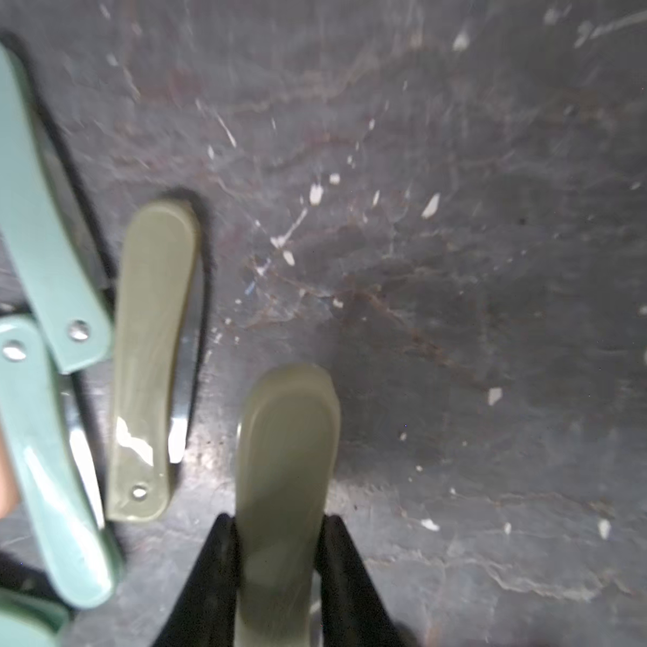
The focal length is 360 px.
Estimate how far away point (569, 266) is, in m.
0.11
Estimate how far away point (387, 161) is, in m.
0.11
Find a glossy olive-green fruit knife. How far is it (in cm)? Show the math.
Location: (162, 268)
Edges: (146, 520), (165, 200)
Size in pixels = √((165 - 146)² + (520 - 200)²) = 321 px
Physical size ≈ 9.9 cm
Depth = focal length × physical size / size in pixels = 360 × 9.9 / 321 = 11.1 cm
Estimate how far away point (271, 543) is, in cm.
8.6
